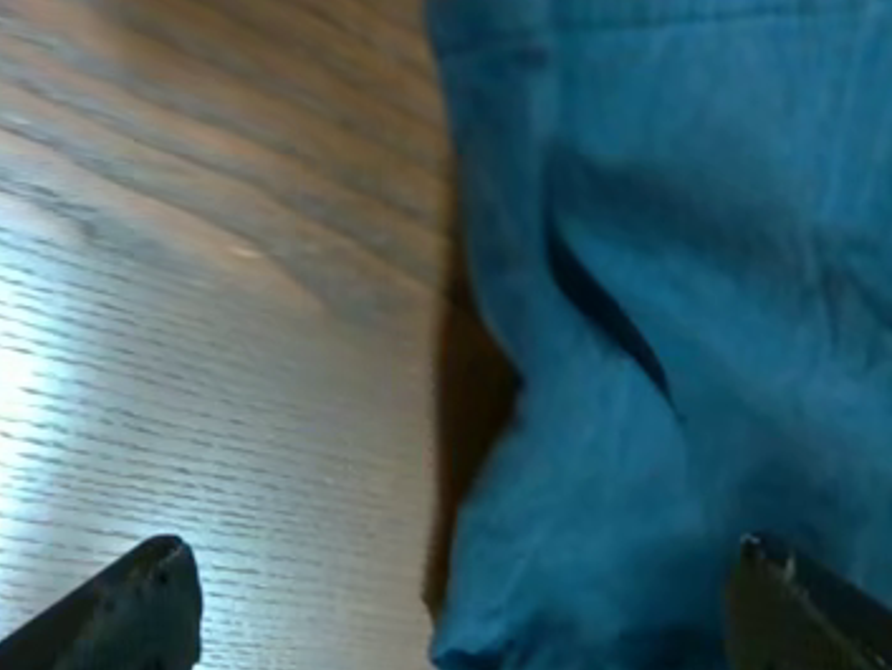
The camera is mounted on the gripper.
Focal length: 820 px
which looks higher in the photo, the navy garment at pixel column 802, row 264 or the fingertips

the navy garment at pixel column 802, row 264

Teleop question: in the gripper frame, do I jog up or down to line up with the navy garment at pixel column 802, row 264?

down

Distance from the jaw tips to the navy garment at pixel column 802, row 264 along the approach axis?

179 millimeters

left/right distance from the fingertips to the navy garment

113 millimeters right

